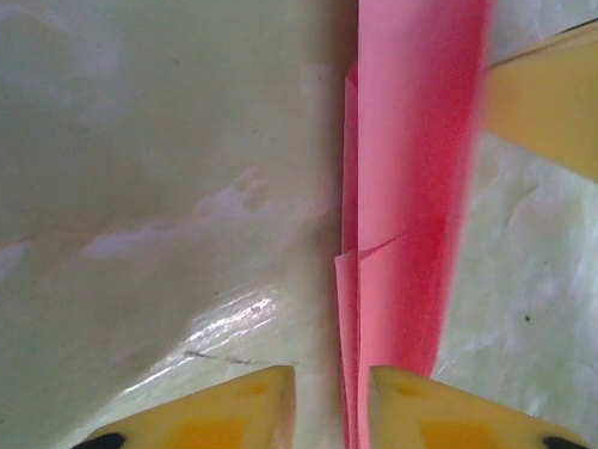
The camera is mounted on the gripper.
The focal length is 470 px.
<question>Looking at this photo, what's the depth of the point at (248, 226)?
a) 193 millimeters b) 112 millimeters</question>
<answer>b) 112 millimeters</answer>
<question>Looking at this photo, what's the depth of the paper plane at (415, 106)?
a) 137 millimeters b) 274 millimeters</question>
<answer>a) 137 millimeters</answer>
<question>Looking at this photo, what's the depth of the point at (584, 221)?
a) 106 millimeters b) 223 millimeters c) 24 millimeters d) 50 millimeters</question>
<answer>b) 223 millimeters</answer>
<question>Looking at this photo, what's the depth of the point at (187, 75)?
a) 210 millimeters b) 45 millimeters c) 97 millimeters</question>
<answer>c) 97 millimeters</answer>
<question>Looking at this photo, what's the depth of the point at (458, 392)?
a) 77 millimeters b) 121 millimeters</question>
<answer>a) 77 millimeters</answer>
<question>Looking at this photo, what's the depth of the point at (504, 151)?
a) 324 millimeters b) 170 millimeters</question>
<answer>b) 170 millimeters</answer>
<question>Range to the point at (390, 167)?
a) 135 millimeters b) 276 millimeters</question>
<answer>a) 135 millimeters</answer>
